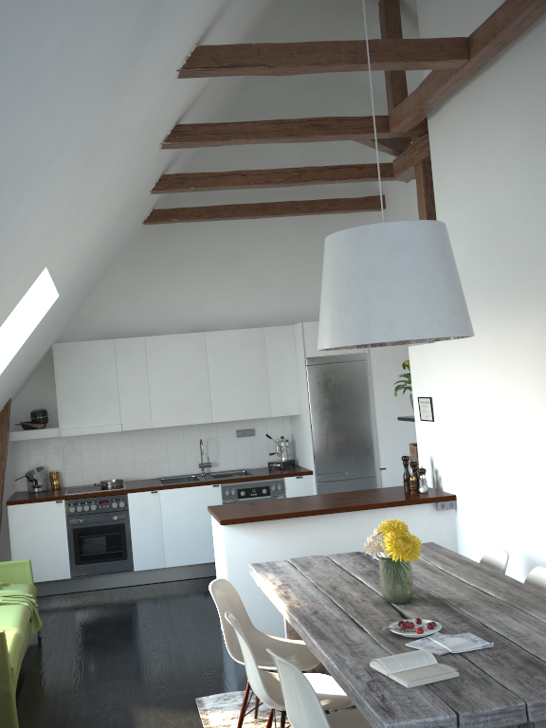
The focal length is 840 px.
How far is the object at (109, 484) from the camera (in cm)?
829.6
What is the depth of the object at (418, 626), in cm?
334.8
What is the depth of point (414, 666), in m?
2.903
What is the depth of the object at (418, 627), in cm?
336.0
